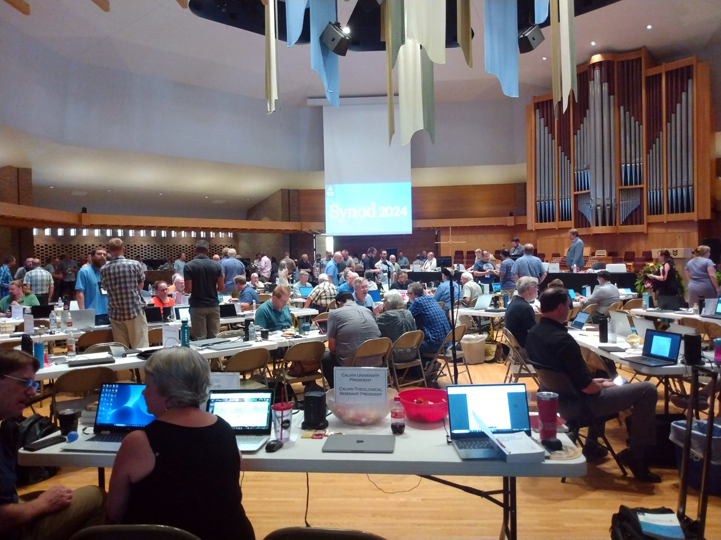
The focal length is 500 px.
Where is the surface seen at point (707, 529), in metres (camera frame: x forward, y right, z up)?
(2.64, 1.82, -1.36)

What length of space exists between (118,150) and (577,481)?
13150 mm

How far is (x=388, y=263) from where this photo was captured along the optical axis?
44.2 ft

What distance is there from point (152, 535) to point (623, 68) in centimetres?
1490

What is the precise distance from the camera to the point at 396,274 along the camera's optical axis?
34.0 ft

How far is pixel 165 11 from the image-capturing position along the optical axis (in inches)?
404

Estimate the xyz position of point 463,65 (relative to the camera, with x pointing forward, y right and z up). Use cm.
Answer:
(1351, 277, 550)

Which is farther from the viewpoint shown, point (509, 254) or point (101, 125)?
point (101, 125)

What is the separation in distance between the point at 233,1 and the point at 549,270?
8.24 meters

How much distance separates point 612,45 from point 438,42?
40.3ft

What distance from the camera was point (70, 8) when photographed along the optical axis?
9781 mm

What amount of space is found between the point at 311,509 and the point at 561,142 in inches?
543

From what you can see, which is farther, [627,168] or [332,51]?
[627,168]

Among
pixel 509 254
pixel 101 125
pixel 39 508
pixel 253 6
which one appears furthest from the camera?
pixel 101 125

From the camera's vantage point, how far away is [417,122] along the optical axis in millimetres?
3062

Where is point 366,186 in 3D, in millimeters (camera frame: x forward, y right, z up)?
(15602, 174, 2587)

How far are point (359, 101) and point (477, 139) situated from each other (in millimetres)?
4104

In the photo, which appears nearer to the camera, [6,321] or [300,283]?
[6,321]

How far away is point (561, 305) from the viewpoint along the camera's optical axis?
3.42 meters

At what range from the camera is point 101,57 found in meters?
12.1

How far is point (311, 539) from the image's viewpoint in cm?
131

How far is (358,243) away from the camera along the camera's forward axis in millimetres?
18688

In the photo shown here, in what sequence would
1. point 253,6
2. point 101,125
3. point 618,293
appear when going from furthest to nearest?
1. point 101,125
2. point 253,6
3. point 618,293
